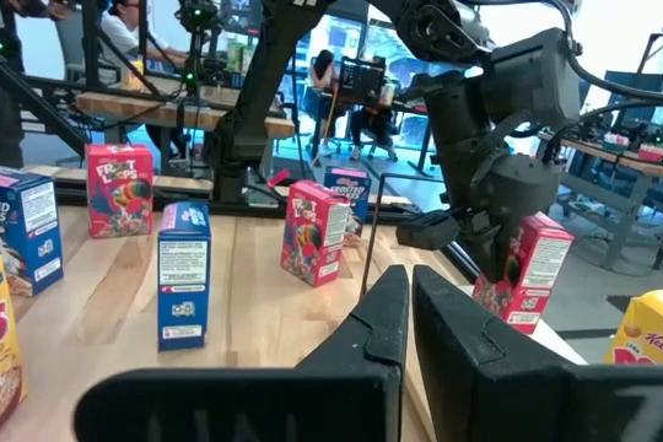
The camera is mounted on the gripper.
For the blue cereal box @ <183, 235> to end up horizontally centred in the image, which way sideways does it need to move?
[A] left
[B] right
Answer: B
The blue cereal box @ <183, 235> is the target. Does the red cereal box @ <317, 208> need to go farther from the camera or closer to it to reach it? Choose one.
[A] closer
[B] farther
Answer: A
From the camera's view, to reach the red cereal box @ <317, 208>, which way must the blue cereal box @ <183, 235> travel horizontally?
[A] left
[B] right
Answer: B
